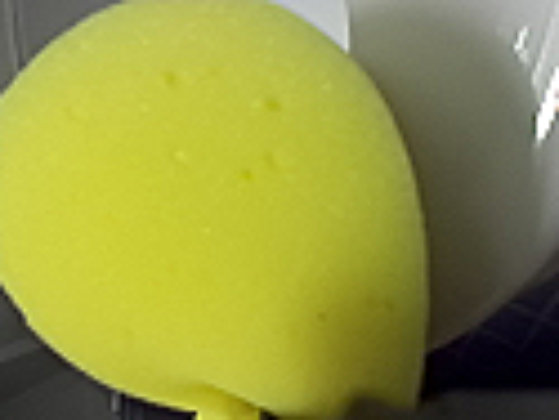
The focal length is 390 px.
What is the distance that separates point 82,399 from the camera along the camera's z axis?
967 millimetres

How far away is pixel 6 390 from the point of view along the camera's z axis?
834mm

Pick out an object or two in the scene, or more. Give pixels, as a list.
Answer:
- sponge (212, 212)

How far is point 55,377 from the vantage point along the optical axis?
92.9cm

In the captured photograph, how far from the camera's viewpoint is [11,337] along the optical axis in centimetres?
85.0

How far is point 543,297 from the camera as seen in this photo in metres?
0.519

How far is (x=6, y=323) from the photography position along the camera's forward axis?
32.61 inches

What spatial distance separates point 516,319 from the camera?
0.543 m

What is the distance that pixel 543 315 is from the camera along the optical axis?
52.4 cm
